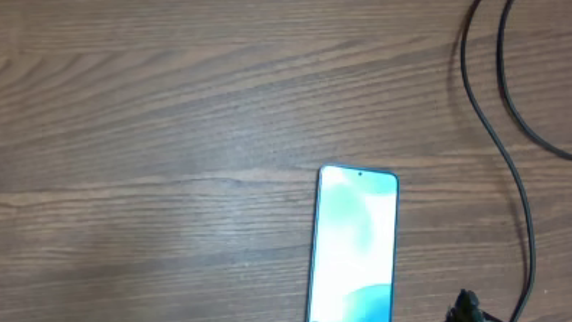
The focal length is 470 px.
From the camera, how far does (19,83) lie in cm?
39.5

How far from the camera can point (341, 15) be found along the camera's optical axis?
0.479 metres

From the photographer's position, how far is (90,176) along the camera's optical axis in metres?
0.395

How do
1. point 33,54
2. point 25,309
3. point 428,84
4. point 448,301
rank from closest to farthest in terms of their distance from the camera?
1. point 25,309
2. point 33,54
3. point 448,301
4. point 428,84

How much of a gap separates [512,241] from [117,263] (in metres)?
0.370

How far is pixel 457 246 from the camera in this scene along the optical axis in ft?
1.521

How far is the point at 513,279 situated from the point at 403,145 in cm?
16.3

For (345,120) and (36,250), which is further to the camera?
(345,120)

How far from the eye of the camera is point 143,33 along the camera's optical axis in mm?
429

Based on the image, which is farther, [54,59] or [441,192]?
[441,192]

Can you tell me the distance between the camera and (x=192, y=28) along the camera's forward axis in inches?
17.36

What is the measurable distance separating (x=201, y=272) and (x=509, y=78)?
36.6cm

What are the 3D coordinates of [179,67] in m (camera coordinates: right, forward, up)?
(-0.100, 0.431, 0.088)

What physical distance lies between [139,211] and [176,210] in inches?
1.29

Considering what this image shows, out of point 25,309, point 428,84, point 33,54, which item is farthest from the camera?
point 428,84

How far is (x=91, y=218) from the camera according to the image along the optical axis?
390 millimetres

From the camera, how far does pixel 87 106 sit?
1.329ft

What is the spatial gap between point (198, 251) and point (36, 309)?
14.3cm

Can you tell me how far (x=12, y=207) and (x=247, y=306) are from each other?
0.221 m

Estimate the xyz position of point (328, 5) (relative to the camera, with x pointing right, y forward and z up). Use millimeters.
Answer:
(41, 478, 156)

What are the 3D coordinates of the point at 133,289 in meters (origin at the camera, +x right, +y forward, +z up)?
(-0.131, 0.388, -0.110)

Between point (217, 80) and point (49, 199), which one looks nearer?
point (49, 199)

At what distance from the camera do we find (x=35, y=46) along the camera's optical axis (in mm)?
404
